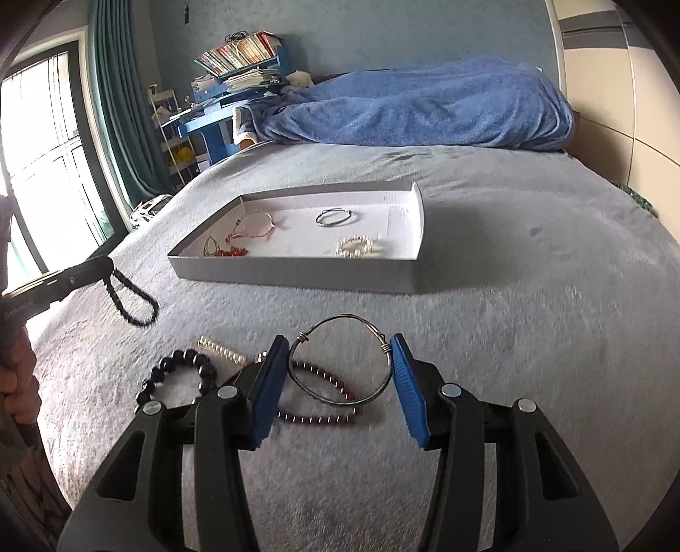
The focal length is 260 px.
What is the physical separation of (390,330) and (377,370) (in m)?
0.036

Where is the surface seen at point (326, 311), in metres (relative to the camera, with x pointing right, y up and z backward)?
(-0.009, -0.028, -0.221)

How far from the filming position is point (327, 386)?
0.164 meters

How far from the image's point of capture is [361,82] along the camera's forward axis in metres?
0.951

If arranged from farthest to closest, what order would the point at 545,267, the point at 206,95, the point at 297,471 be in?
the point at 206,95
the point at 545,267
the point at 297,471

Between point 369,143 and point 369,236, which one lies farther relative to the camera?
point 369,143

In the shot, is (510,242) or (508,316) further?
(510,242)

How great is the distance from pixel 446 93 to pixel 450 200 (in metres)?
0.741

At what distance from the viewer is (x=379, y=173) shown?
508 mm

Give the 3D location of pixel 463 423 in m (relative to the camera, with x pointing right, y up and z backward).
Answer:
(0.036, -0.041, -0.059)

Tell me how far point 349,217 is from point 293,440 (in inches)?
10.89

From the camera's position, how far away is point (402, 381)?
0.095 meters

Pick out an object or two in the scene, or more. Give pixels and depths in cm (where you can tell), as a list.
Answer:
- pearl strand (220, 350)
- grey shallow tray (296, 275): 23.8 cm
- grey blanket (531, 318): 17.1 cm
- large black bead bracelet (179, 378)
- silver wire bangle (340, 361)
- pink cord bracelet (255, 226)

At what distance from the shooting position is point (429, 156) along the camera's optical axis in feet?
1.955

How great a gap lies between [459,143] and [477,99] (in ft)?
0.698

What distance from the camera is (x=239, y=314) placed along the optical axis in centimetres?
23.4

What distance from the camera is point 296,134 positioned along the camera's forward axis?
93.9 centimetres

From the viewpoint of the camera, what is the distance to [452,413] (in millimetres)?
65
